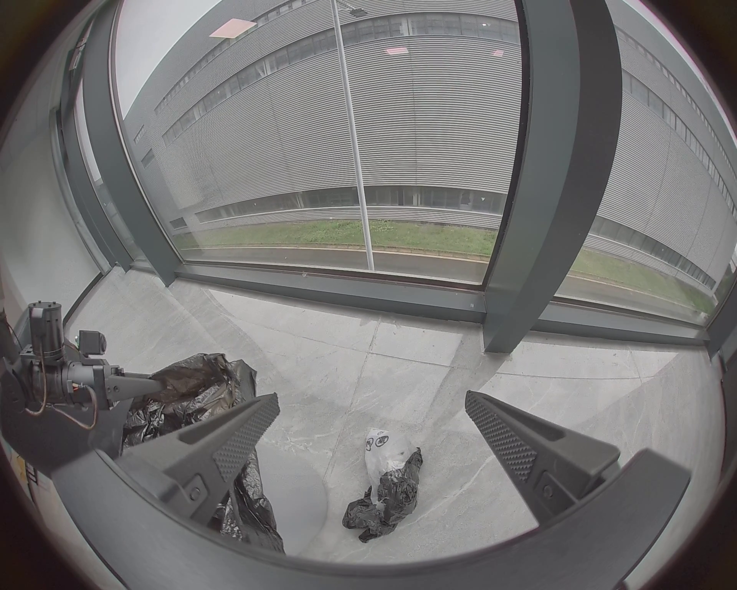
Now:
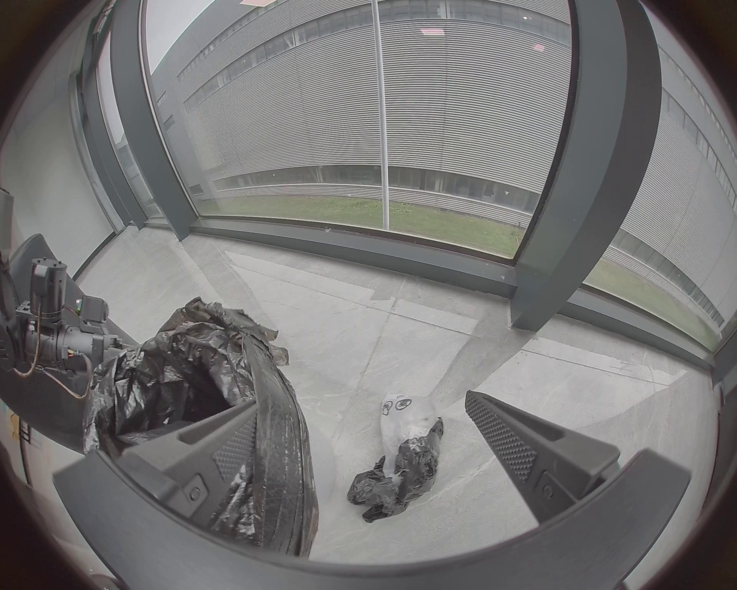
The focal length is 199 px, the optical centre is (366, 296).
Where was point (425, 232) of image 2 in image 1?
[396, 269]
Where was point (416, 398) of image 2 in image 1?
[393, 435]
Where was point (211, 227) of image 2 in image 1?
[195, 274]
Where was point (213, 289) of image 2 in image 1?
[205, 338]
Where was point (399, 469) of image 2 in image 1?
[381, 497]
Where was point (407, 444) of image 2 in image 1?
[386, 476]
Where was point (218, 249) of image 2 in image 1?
[205, 296]
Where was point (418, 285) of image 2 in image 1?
[393, 322]
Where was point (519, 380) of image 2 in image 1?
hidden
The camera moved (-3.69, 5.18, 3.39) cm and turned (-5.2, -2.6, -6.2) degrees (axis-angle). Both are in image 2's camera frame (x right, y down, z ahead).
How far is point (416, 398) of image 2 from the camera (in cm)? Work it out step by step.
Match in image 1: (393, 435)
Lens distortion: too large to triangulate
Estimated depth ≈ 25.1 cm
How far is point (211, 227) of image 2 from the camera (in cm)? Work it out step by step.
Match in image 1: (195, 274)
Lens distortion: too large to triangulate
Estimated depth ≈ 72.8 cm
